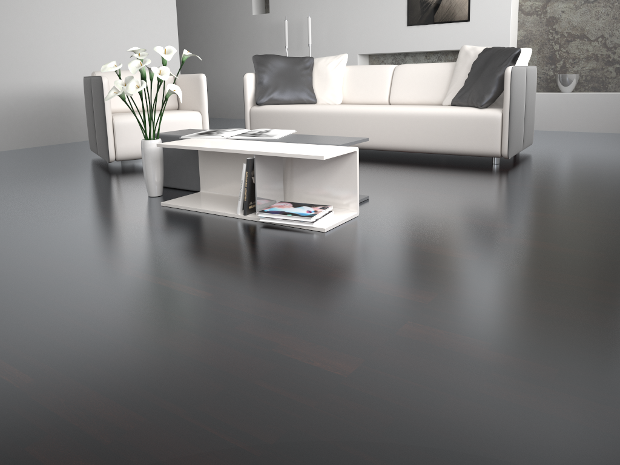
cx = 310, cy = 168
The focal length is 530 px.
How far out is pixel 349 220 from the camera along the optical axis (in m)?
2.34

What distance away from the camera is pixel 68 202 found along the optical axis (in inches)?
111

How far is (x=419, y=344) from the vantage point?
4.15ft

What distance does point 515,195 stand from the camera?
2727 mm

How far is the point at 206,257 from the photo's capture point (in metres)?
1.91

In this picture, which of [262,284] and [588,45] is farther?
[588,45]

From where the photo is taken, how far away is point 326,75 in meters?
4.76

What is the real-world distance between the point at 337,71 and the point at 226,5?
12.3 feet

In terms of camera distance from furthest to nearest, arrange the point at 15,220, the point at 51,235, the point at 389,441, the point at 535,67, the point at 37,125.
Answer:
the point at 37,125, the point at 535,67, the point at 15,220, the point at 51,235, the point at 389,441

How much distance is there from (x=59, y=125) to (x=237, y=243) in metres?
4.07

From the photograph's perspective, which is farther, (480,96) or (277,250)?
(480,96)

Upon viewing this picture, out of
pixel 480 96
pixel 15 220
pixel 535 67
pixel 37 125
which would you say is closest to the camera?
pixel 15 220

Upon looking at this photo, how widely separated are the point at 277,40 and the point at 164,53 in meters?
4.86

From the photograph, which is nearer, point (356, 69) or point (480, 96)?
point (480, 96)

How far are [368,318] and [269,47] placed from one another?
6.48m

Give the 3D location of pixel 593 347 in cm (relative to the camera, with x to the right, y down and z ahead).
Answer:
(65, 41, 123)

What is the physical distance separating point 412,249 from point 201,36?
22.9 ft

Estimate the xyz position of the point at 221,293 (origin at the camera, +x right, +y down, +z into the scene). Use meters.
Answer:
(-0.26, 0.37, 1.59)

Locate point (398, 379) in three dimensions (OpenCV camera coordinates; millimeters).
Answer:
(185, 443, 1121)

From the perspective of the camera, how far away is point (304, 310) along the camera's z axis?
1.46 metres

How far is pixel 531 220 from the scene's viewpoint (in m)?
2.28

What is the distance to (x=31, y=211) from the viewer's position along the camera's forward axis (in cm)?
263

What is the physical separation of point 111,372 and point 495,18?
18.1 feet
